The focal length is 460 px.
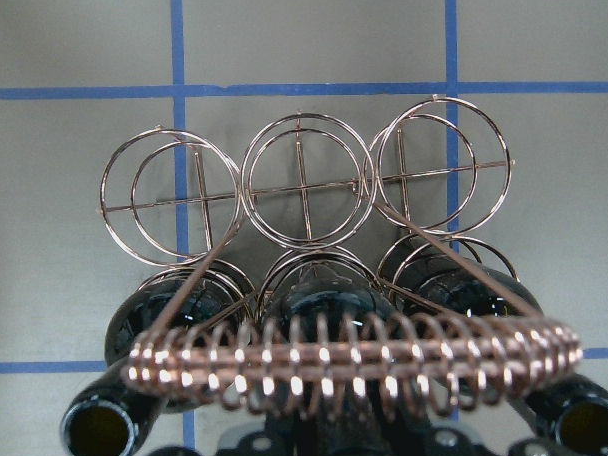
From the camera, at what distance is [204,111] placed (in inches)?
15.66

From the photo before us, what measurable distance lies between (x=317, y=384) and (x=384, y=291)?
267mm

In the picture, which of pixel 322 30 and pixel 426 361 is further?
pixel 322 30

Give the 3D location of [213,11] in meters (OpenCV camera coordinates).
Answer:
(-0.077, -0.185, 0.394)

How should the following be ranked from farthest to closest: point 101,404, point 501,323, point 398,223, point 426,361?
point 398,223 → point 101,404 → point 501,323 → point 426,361

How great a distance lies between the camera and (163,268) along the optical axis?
40.5 cm

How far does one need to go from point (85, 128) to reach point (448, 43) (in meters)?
0.321

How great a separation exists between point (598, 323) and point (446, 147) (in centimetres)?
21.2

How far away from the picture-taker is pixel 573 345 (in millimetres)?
98

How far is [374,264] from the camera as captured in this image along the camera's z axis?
40.5 cm

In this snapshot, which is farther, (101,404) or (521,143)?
(521,143)

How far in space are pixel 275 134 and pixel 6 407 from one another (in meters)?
0.339

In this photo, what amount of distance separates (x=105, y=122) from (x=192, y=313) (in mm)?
232

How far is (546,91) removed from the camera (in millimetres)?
401

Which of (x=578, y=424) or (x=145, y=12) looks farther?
(x=145, y=12)

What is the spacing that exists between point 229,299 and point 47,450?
0.280 metres

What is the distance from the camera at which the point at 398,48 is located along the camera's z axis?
1.304 feet

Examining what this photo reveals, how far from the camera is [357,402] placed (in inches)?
5.09

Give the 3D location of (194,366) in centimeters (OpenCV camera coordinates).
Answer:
(-2.1, 2.6, 8.8)

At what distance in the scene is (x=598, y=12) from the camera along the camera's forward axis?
0.398 metres

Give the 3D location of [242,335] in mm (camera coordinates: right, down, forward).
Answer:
(-23, 41, 175)

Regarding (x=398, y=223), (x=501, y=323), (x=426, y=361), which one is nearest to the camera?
(x=426, y=361)

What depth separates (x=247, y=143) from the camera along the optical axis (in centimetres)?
39.9
